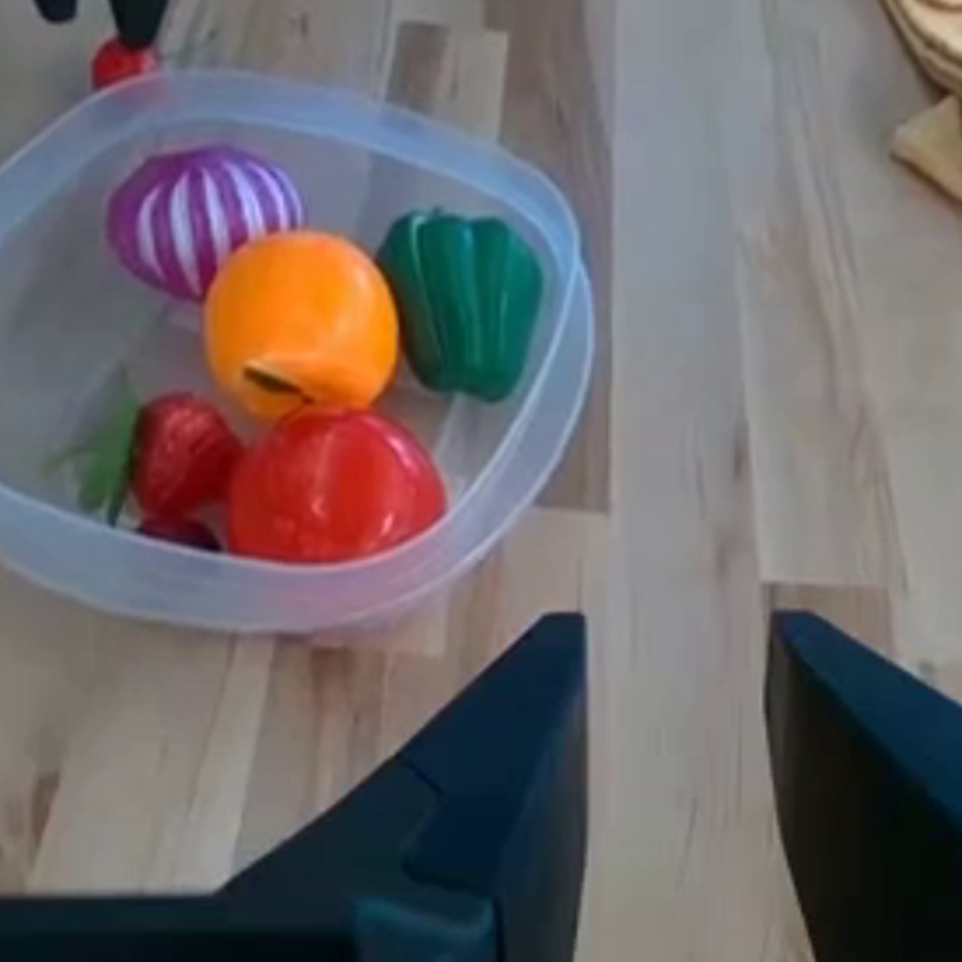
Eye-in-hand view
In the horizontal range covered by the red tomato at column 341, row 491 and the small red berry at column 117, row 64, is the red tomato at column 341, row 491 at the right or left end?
right
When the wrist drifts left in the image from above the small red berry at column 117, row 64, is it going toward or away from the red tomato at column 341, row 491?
away from
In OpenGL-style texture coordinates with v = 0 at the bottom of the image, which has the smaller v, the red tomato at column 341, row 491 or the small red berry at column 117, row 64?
the red tomato
